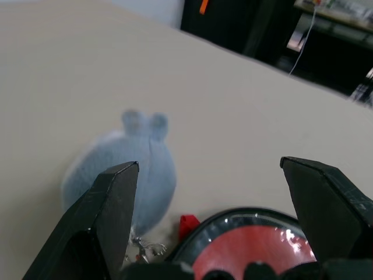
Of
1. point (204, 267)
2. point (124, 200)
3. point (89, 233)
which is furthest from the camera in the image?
point (204, 267)

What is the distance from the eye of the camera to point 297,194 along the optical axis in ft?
0.308

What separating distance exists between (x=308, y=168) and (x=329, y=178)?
0.037 feet

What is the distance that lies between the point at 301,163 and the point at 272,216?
124 mm

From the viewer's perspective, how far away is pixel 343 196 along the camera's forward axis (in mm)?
67

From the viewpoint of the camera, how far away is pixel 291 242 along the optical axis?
18.7 centimetres

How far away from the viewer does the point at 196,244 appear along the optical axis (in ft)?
0.537

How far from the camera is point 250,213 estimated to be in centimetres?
19.5

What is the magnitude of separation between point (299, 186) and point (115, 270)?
73 mm

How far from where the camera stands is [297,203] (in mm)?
93

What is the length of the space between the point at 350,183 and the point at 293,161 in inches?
1.07

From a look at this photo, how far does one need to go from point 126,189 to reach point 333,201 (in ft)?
0.227

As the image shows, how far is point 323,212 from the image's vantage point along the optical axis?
0.075m

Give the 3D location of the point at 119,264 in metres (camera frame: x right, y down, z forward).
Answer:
(-0.022, 0.039, 0.073)

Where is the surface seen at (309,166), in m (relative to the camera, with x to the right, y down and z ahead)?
(0.045, 0.009, 0.085)

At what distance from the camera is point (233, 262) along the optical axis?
165 mm

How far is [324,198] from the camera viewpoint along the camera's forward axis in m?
0.074

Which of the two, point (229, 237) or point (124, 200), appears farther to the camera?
point (229, 237)

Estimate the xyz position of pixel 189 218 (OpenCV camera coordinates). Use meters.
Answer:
(0.002, 0.061, 0.182)

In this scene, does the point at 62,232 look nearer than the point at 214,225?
Yes

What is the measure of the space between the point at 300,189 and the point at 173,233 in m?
0.120

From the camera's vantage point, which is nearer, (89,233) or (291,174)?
(89,233)

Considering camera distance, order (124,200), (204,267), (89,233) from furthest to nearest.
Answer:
1. (204,267)
2. (124,200)
3. (89,233)
